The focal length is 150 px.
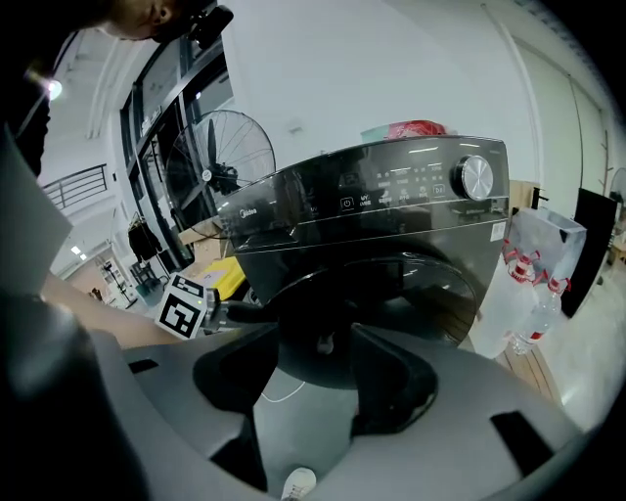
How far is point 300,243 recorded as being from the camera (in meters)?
0.255

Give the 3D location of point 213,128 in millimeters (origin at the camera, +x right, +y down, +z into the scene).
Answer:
(-556, -687, 584)

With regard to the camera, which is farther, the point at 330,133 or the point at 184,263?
the point at 184,263

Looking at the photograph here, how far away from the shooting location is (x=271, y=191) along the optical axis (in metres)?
0.231

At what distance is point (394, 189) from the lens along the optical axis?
0.580 feet

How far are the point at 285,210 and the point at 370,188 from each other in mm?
137

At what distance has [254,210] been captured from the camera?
259 mm

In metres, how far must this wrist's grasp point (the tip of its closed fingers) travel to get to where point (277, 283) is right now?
0.238

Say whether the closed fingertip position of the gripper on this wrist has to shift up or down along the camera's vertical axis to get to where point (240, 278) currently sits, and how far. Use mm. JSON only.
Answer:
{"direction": "down", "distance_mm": 66}

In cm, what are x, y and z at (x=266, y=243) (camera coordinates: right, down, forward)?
(-9.3, -1.7, 28.3)

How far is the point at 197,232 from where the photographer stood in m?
1.086

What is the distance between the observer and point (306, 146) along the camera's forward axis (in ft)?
2.637

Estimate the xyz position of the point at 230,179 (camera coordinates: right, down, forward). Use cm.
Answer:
(-48.3, -42.0, 74.0)

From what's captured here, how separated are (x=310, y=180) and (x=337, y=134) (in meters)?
0.808

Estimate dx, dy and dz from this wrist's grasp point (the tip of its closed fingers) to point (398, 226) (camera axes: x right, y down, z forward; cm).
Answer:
(13.0, -9.0, 9.0)

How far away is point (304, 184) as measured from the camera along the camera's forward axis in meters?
0.209

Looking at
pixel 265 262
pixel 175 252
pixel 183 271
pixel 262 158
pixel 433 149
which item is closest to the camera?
pixel 433 149

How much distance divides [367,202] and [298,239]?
0.414ft

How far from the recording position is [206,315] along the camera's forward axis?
185 mm

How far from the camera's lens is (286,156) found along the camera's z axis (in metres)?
0.855

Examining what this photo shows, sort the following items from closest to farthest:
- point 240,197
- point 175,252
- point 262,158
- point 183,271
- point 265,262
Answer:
point 240,197 → point 265,262 → point 262,158 → point 183,271 → point 175,252

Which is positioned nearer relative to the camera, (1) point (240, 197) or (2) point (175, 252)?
(1) point (240, 197)

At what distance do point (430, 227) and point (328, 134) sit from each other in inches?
34.47

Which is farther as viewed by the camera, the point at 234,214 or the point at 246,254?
the point at 246,254

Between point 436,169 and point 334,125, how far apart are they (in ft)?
2.789

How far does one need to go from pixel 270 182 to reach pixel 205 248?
1297mm

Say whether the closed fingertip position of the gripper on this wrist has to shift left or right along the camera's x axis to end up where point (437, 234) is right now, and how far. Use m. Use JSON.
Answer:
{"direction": "right", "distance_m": 0.196}
